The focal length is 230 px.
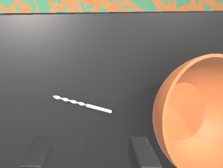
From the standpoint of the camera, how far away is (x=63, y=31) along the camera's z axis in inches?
7.75

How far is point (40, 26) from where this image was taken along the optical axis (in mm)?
189

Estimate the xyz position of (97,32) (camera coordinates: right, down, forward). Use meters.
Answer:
(-0.013, -0.047, 0.210)

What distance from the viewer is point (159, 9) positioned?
4.282 ft

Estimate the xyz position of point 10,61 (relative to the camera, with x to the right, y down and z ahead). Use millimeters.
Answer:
(-82, -18, 179)

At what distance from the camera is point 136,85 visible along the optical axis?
0.230 metres

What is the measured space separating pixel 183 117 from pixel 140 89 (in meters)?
0.059

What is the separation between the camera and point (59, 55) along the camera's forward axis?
196 mm

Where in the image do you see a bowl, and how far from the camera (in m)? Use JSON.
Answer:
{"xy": [207, 116], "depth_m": 0.261}

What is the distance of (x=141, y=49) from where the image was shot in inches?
9.08

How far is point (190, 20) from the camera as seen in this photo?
10.07 inches

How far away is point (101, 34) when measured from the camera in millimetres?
212
